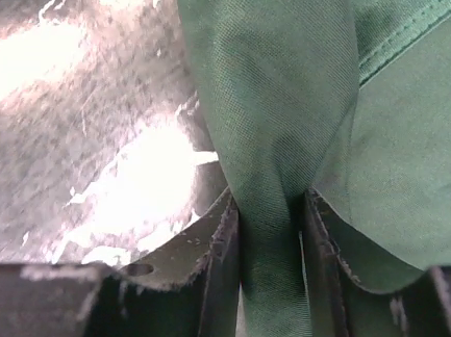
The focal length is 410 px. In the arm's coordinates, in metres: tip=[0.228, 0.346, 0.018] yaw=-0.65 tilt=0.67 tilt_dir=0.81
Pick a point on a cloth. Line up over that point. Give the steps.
Cloth: at (372, 79)
Spot straight below the gripper: (273, 196)
Error right in the picture ≈ 0.036 m
Error up in the picture ≈ 0.041 m
Picture right, in the arm's axes = (cos(yaw), sin(yaw)) = (cos(-0.65), sin(-0.65)) = (0.796, -0.605)
Picture up, in the arm's axes = (-sin(yaw), cos(yaw)) = (0.605, 0.796)
Move = error right · picture right + error up · picture up = 0.036 · (0.796, -0.605) + 0.041 · (0.605, 0.796) = (0.053, 0.011) m
Goal = tip + move = (0.228, 0.346) + (0.053, 0.011) = (0.281, 0.357) m
Distance to move = √(0.053² + 0.011²) = 0.054 m
Lined up before the move (within 0.02 m)? 0.054 ≥ 0.02, so no
